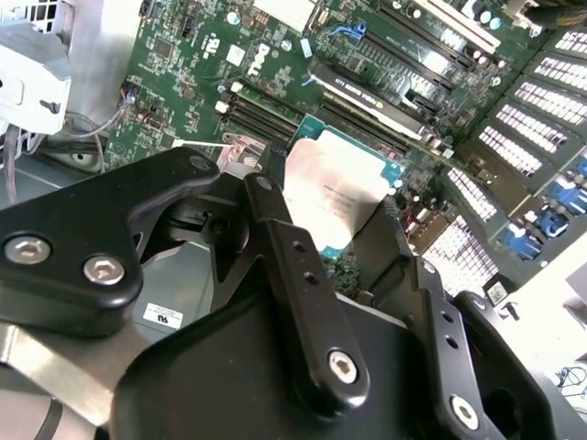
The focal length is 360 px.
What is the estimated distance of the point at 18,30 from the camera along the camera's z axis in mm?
232

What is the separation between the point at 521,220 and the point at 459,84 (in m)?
0.128

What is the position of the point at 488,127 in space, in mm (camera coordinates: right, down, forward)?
(165, -76, 303)

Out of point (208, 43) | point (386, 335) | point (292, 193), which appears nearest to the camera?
point (386, 335)

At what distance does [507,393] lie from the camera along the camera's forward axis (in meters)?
0.091

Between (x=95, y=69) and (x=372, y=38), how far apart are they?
236mm

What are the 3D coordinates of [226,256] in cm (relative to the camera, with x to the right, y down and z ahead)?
(-2.0, 1.2, 11.0)

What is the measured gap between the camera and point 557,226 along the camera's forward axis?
0.227 m

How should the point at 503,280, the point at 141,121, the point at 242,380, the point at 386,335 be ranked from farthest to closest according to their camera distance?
the point at 141,121 → the point at 503,280 → the point at 386,335 → the point at 242,380

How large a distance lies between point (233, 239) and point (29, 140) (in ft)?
1.047

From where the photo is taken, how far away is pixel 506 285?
0.234 metres

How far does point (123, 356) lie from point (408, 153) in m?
0.313

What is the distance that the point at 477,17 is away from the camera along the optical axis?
269 mm

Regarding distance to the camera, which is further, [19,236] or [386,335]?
[386,335]

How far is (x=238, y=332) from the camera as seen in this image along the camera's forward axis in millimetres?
68

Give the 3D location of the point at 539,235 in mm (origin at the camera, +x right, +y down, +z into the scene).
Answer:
(163, 11, 236)

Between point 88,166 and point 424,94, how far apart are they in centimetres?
32.4

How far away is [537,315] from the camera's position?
47.1cm

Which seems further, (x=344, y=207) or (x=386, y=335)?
(x=344, y=207)

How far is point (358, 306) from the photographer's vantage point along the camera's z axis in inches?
3.59

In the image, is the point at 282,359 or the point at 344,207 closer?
the point at 282,359

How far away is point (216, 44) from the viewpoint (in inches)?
11.25

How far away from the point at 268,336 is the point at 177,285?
27.9cm
